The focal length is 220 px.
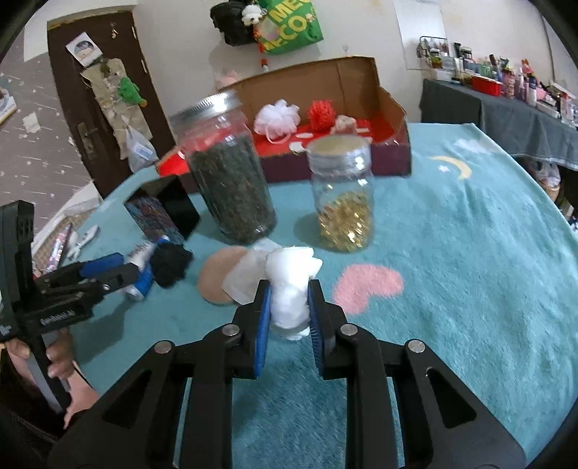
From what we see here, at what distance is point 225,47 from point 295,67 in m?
1.11

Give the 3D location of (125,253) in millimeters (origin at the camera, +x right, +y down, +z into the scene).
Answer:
(-220, 31, 246)

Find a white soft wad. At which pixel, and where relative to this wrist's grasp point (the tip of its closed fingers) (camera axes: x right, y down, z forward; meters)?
(290, 271), offset (0.001, -0.016, -0.018)

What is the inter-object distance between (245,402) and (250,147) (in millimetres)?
172

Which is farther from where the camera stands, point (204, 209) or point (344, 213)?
point (204, 209)

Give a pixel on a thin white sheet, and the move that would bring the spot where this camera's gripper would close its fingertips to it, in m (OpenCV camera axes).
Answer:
[241, 279], offset (-0.032, -0.003, 0.019)

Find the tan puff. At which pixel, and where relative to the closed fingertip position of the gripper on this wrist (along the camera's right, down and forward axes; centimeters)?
(214, 273), offset (-5.8, -0.3, 3.6)

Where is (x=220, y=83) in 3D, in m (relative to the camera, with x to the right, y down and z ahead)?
(-0.421, -0.930, 1.146)

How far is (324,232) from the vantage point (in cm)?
16.7

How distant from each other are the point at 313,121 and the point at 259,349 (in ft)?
1.30

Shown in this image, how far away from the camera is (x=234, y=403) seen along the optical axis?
0.09m

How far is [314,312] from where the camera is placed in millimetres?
84

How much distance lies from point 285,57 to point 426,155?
46.80 inches

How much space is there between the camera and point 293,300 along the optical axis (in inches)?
4.27

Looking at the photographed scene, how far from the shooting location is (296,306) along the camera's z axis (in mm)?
108

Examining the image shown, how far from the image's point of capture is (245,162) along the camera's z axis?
161 millimetres

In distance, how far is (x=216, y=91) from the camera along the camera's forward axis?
1.24 metres

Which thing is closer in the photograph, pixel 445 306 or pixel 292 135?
pixel 445 306

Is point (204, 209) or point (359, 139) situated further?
point (204, 209)

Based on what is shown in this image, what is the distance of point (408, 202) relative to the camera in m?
0.19
